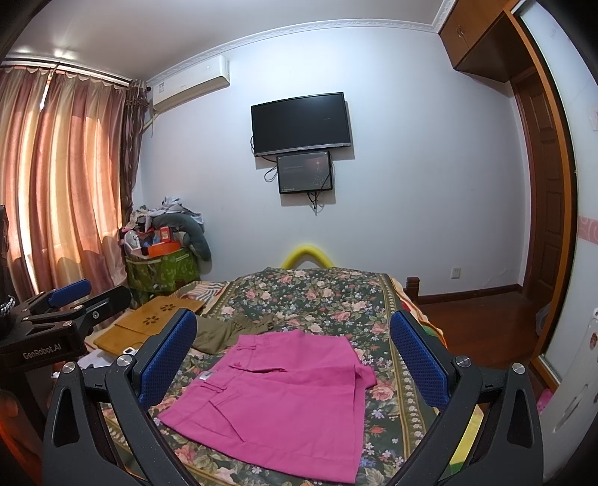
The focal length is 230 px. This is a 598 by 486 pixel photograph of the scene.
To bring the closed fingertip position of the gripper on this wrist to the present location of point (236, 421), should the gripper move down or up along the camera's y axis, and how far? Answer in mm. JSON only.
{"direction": "down", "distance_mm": 218}

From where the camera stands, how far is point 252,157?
173.3 centimetres

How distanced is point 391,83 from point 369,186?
90.7cm

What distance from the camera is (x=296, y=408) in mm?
320

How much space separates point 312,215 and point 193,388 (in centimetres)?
152.6

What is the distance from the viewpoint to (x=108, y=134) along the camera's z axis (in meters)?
1.480

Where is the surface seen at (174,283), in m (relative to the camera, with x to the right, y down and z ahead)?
(-0.933, 0.279, 1.651)

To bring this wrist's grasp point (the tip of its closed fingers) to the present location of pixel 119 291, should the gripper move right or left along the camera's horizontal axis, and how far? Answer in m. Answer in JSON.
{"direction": "left", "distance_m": 0.126}

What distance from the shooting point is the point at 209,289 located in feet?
4.144

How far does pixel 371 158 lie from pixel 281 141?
0.680 m

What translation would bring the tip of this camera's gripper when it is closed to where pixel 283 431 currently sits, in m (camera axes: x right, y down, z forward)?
(-0.013, 0.227, 0.128)

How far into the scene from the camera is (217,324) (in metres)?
0.771

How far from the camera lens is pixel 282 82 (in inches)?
60.20

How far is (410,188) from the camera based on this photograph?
1.531 meters

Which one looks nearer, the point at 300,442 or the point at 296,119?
the point at 300,442

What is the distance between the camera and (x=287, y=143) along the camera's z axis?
5.169 feet

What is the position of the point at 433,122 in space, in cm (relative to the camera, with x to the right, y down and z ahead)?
(110.4, -98.7, 135.8)

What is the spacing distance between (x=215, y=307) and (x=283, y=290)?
0.300 meters

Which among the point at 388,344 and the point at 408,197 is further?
the point at 408,197

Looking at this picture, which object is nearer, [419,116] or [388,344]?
[388,344]

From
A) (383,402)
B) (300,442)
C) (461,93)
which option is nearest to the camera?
(300,442)

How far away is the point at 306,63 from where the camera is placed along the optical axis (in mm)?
1448

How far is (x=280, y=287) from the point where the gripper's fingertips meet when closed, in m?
0.883

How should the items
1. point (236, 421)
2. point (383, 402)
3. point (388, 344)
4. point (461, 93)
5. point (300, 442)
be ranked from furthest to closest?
point (461, 93) > point (388, 344) > point (383, 402) > point (236, 421) > point (300, 442)

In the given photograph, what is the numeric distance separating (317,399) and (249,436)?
15.8 cm

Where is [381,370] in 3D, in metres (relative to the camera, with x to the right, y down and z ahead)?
(0.197, 0.268, 0.429)

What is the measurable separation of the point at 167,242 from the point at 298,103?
1.481m
